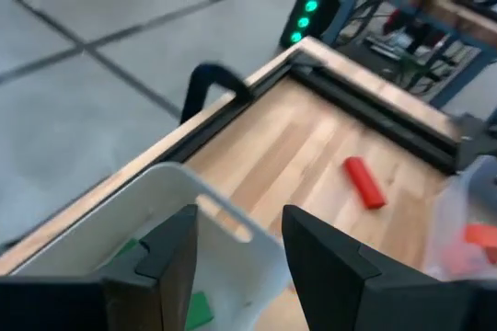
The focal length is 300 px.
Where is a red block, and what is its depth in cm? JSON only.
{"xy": [373, 197], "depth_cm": 37.8}
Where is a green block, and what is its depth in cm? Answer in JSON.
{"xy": [201, 316], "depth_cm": 24.3}
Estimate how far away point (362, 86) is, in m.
0.533
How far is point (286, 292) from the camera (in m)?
0.290
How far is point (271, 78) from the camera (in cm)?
48.7
